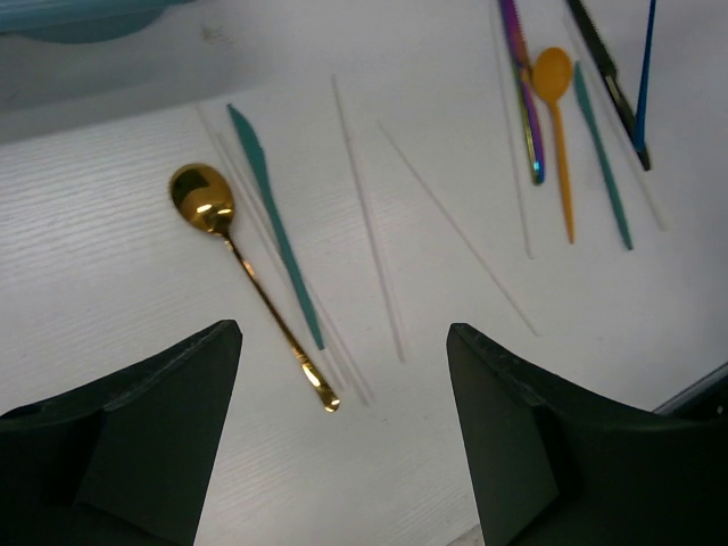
Question for the scene: gripper goes 3 inches ahead in its facing direction — is the teal knife @ (273, 216) still beyond it?
Options: No | Yes
Answer: Yes
From fingertips to the gold spoon @ (205, 199), what's the distance?
Options: 16 inches | 31 inches | 8 inches | 4 inches
Answer: 8 inches
Which direction, left or right, aligns the end effector with the teal knife @ (273, 216)?
Options: left | right
Answer: left
